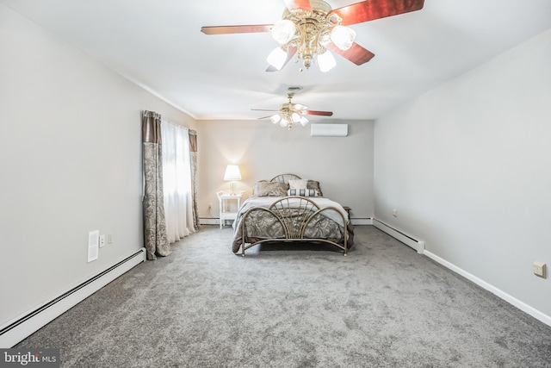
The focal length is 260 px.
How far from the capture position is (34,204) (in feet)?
6.28

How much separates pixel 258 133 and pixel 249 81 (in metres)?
2.41

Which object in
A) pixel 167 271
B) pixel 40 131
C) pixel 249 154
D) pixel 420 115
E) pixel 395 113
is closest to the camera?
pixel 40 131

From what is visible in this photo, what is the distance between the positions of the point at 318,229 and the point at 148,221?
2292 millimetres

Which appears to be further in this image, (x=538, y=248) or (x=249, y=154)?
(x=249, y=154)

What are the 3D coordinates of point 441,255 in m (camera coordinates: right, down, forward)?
(2.11, 0.91, 3.27)

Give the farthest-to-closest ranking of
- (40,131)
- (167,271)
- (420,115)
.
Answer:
(420,115), (167,271), (40,131)

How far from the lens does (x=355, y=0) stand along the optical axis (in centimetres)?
165

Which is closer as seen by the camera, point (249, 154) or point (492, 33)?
point (492, 33)

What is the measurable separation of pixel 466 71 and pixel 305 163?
3.24 meters

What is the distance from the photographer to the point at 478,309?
216cm

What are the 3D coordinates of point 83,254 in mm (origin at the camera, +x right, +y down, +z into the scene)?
(-1798, 662, 2416)

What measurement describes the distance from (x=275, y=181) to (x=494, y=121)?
377 centimetres

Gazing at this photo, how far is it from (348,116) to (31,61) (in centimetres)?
472

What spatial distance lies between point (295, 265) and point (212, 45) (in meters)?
2.54

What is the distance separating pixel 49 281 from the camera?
6.71 feet

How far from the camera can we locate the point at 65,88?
7.21 ft

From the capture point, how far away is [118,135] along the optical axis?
293cm

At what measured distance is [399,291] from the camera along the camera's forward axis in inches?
97.8

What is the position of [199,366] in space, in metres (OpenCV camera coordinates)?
(-0.45, 1.07, 1.51)

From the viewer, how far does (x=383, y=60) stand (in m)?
2.55

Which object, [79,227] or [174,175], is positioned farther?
[174,175]

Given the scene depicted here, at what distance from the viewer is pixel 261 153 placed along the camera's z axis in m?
5.58
